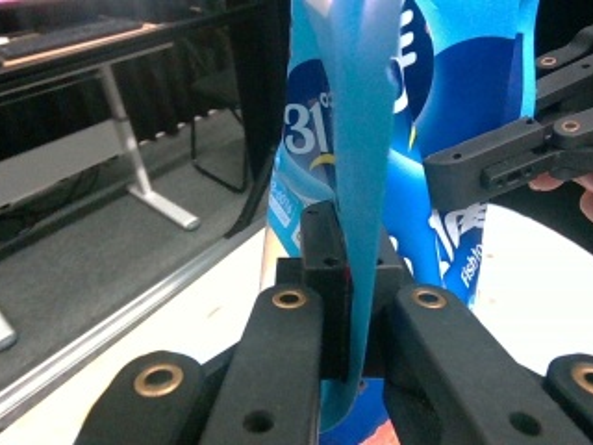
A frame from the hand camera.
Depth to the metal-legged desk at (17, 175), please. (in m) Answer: 1.469 m.
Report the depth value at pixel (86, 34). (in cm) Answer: 115.9 cm.
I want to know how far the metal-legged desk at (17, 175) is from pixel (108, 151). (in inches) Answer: 13.5 in.
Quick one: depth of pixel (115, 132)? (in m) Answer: 1.678 m.
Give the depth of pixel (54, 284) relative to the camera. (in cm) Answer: 147.2 cm.
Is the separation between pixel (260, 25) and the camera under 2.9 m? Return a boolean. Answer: True
